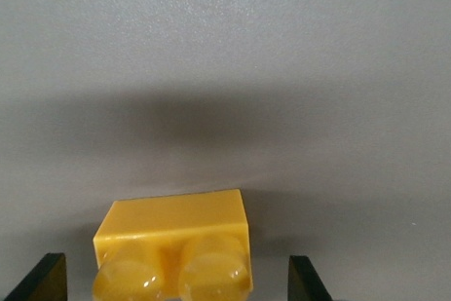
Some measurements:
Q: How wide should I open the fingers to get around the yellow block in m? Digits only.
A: 0.06
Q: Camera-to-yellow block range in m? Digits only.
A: 0.15
